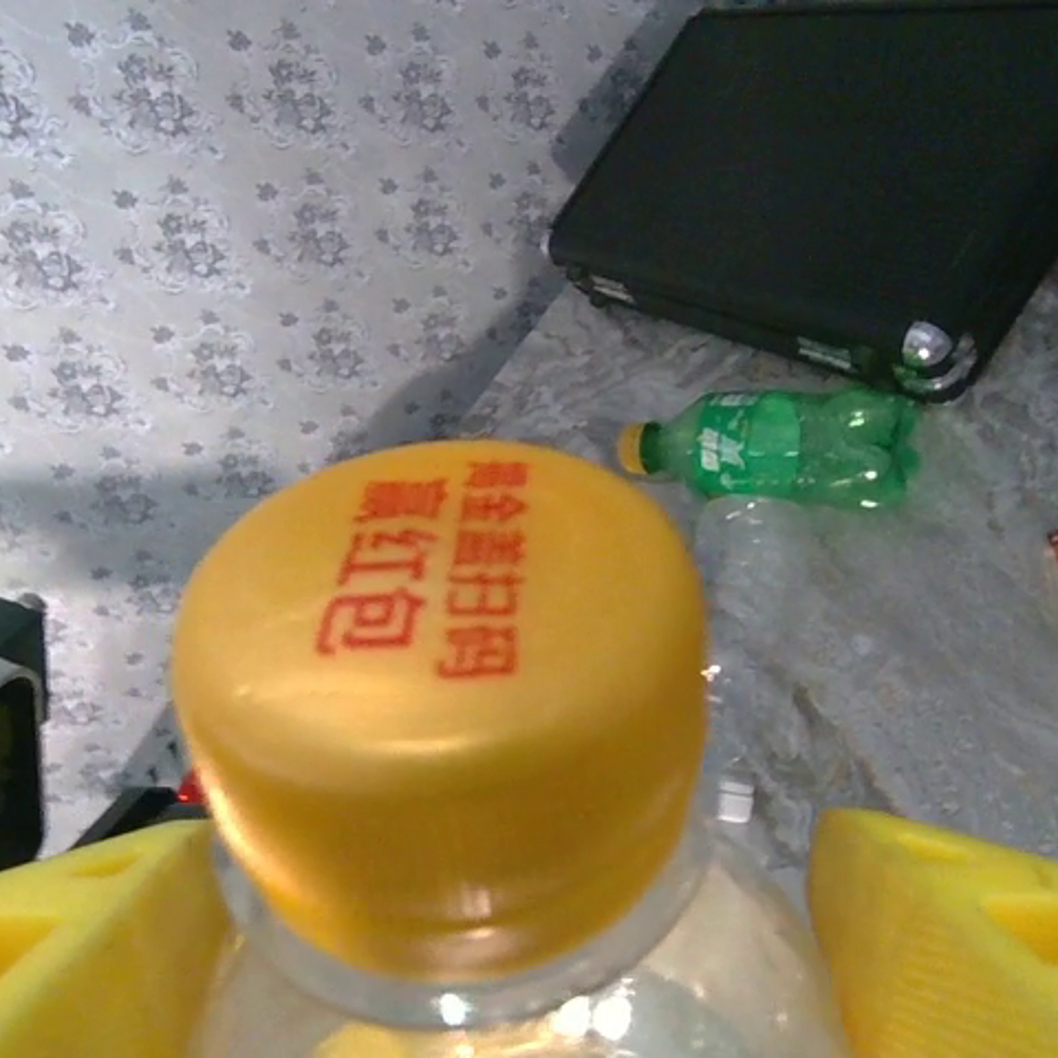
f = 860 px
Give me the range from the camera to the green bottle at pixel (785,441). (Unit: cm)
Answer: ~42.9 centimetres
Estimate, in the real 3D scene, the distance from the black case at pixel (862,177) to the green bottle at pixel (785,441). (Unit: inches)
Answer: ~5.9 inches
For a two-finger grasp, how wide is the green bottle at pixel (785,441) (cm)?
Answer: ~5.4 centimetres
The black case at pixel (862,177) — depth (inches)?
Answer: ~17.7 inches
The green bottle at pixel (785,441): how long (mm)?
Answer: ~158 millimetres
